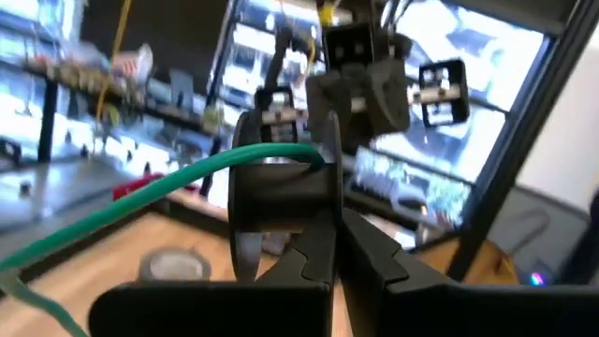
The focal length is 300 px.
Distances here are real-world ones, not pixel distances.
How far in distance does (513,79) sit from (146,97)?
3.557 metres

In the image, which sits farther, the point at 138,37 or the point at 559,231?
the point at 138,37

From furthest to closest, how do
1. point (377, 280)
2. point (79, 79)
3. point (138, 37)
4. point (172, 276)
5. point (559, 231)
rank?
point (138, 37), point (79, 79), point (559, 231), point (172, 276), point (377, 280)

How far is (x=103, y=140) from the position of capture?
3413 mm

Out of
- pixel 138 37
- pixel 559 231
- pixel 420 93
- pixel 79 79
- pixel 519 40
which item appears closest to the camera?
pixel 420 93

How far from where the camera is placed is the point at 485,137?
131.18 inches

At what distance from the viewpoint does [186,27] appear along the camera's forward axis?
336.1cm

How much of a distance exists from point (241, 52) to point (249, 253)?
3.666 m

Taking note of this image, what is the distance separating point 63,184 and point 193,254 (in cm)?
268.1

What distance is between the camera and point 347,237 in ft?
0.273

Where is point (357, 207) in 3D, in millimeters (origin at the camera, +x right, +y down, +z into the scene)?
(201, 130, 1097)

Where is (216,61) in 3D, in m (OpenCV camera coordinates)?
(-0.971, -1.249, 3.422)

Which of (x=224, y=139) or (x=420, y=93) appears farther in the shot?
(x=224, y=139)

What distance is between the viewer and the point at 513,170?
0.631 m

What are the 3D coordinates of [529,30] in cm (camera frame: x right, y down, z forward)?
(230.0, -143.0, 303.6)

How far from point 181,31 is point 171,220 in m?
3.295

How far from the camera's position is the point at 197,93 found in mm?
3511

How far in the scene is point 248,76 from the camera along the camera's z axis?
137.60 inches

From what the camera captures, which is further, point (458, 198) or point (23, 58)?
point (458, 198)

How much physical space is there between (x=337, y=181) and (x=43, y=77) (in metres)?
2.807

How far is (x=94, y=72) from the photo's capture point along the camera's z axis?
213.8 cm

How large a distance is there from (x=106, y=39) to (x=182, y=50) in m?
0.926

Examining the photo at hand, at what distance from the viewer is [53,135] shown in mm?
2749
